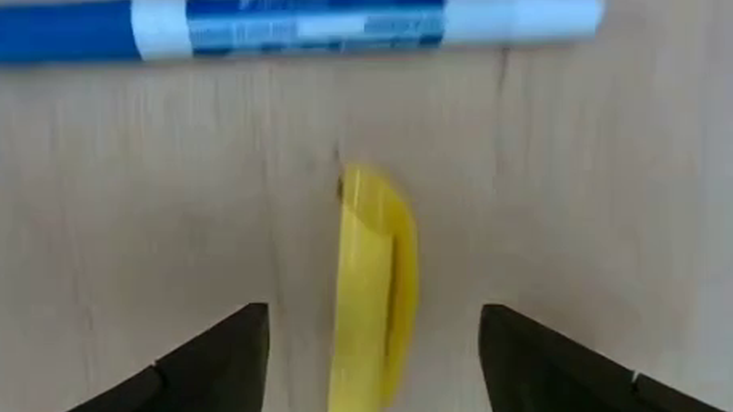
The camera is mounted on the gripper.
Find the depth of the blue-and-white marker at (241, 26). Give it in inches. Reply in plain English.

From the viewpoint of this photo, the blue-and-white marker at (241, 26) is 3.7 inches away.

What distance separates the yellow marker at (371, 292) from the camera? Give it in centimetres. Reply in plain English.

Seen from the camera, the yellow marker at (371, 292) lies at a depth of 10.5 centimetres.

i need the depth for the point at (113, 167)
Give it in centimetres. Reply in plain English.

Seen from the camera, the point at (113, 167) lies at a depth of 10.1 centimetres.

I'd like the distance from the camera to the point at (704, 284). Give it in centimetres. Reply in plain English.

The estimated depth of the point at (704, 284) from the camera is 12.1 centimetres.

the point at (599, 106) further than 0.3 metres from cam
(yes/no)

no

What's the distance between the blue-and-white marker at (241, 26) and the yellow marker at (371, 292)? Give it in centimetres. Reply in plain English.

The straight-line distance between the blue-and-white marker at (241, 26) and the yellow marker at (371, 292) is 5.6 centimetres.

